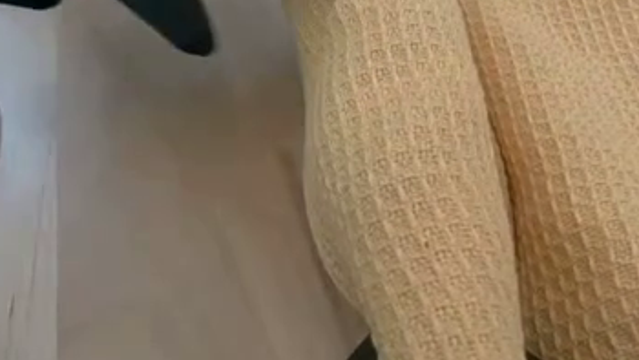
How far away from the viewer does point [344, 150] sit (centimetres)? 10 cm
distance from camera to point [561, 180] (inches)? 5 in
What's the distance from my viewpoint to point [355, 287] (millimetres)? 93 mm
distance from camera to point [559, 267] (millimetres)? 108 mm
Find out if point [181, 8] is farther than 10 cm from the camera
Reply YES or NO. YES
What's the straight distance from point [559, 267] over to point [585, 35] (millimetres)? 72 mm
